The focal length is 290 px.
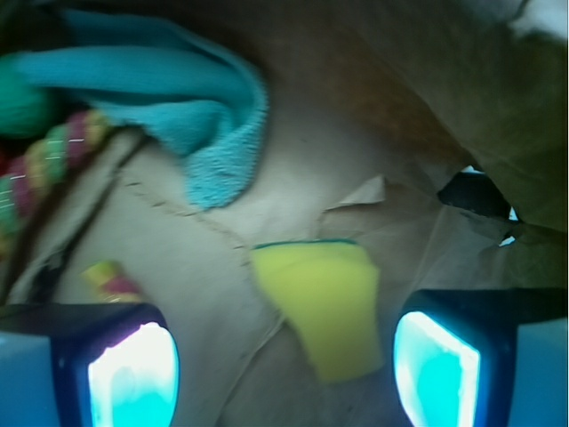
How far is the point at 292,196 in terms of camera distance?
0.142 metres

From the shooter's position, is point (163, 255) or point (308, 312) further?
point (163, 255)

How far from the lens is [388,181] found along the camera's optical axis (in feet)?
0.469

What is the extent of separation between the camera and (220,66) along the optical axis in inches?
4.70

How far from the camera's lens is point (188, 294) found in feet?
0.447

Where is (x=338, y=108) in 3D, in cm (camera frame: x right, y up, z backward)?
(3.2, 5.2, -13.9)

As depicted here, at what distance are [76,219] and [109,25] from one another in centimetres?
8.9

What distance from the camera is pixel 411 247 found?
14.0 centimetres

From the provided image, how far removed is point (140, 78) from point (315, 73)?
7.4cm

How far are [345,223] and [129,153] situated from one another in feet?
0.361

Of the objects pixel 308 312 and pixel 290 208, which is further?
pixel 290 208

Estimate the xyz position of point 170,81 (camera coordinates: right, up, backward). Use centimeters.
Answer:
(-4.1, 5.6, -11.8)

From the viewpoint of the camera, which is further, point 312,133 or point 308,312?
point 312,133

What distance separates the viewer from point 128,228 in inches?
5.48

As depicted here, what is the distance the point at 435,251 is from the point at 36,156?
184mm

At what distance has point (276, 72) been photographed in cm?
13.4

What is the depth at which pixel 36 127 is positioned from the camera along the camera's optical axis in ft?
0.411

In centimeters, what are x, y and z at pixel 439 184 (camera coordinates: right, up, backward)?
(8.3, 1.6, -14.1)

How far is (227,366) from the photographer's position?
0.435 feet

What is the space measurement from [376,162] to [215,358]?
0.120 meters

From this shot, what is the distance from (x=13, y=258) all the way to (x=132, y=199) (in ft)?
0.191
